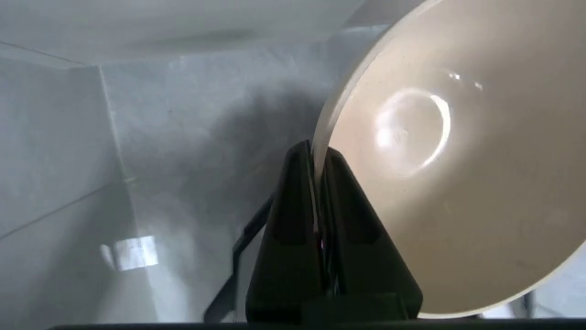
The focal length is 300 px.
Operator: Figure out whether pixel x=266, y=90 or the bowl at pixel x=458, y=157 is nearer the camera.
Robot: The bowl at pixel x=458, y=157
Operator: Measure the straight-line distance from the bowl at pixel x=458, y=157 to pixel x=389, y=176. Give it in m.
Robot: 0.044 m
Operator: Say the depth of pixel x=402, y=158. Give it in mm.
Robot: 177 mm
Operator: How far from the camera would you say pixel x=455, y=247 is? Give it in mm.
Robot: 169 mm
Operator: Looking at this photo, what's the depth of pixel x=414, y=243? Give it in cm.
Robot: 17.2 cm
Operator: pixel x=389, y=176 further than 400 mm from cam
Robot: No
